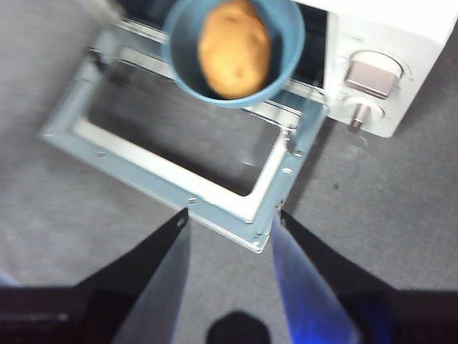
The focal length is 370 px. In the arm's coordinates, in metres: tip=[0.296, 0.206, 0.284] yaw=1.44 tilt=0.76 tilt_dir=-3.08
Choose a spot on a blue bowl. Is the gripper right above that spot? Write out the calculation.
Blue bowl: pixel (280, 15)
Spot straight below the gripper: (274, 266)
Gap right in the picture ≈ 0.019 m
Gap up in the picture ≈ 0.197 m
Picture right, in the arm's axes = (cos(yaw), sin(yaw)) = (cos(1.44), sin(1.44)) = (0.130, 0.991)
Picture up, in the arm's axes = (-sin(yaw), cos(yaw)) = (-0.991, 0.130)
Move = gap right × picture right + gap up × picture up = 0.019 × (0.130, 0.991) + 0.197 × (-0.991, 0.130) = (-0.193, 0.044) m
Goal = tip + move = (0.296, 0.206) + (-0.193, 0.044) = (0.103, 0.250) m
Length of the move = √((-0.193)² + 0.044²) = 0.198 m
Lined up (within 0.02 m)? 0.198 ≥ 0.02, so no
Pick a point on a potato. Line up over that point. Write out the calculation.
Potato: pixel (234, 43)
Spot straight below the gripper: (274, 266)
Gap right in the picture ≈ -0.020 m
Gap up in the picture ≈ 0.170 m
Picture right, in the arm's axes = (cos(yaw), sin(yaw)) = (cos(1.44), sin(1.44)) = (0.130, 0.991)
Picture up, in the arm's axes = (-sin(yaw), cos(yaw)) = (-0.991, 0.130)
Move = gap right × picture right + gap up × picture up = -0.020 × (0.130, 0.991) + 0.170 × (-0.991, 0.130) = (-0.171, 0.002) m
Goal = tip + move = (0.296, 0.206) + (-0.171, 0.002) = (0.125, 0.208) m
Length of the move = √((-0.171)² + 0.002²) = 0.171 m
Lined up before moving (within 0.02 m)? 0.171 ≥ 0.02, so no
